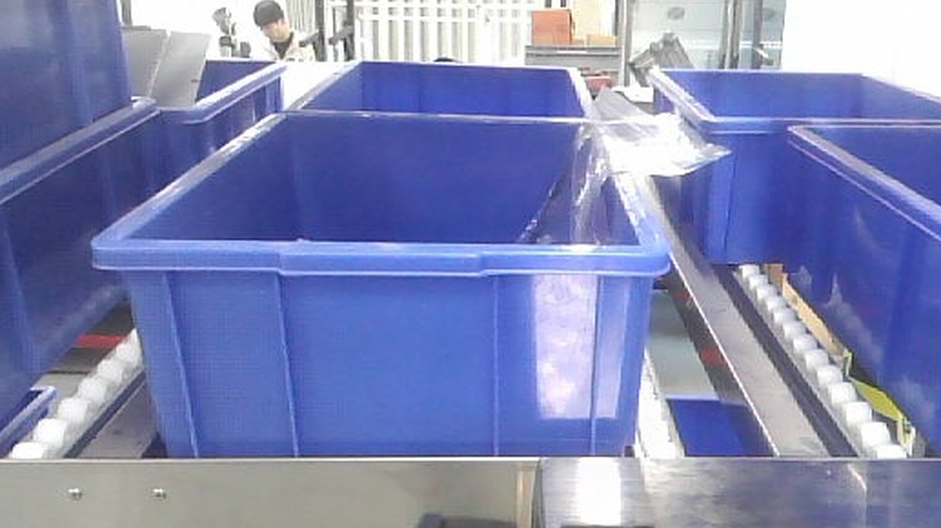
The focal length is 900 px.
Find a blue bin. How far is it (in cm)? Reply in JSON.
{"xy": [341, 292], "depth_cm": 56.9}
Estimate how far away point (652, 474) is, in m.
0.53
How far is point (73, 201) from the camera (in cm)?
81.4
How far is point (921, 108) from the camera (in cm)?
119.5
